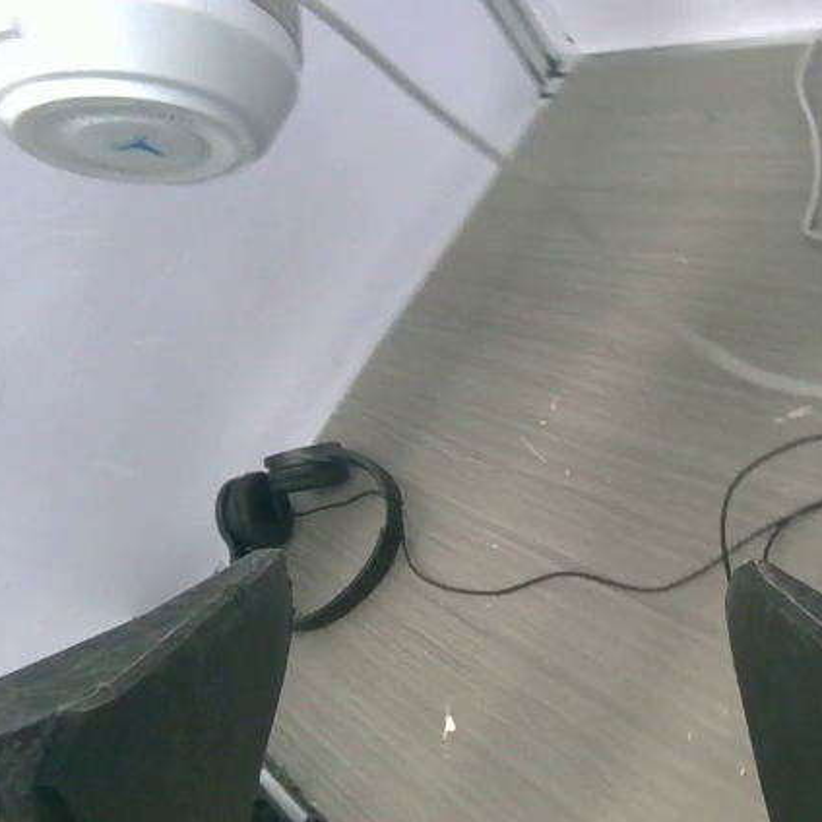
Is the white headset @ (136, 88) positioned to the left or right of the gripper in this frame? Left.
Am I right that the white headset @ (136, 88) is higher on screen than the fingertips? Yes.
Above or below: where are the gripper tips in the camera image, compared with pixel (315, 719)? Above.
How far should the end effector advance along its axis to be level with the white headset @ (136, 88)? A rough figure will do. About 0.15 m.
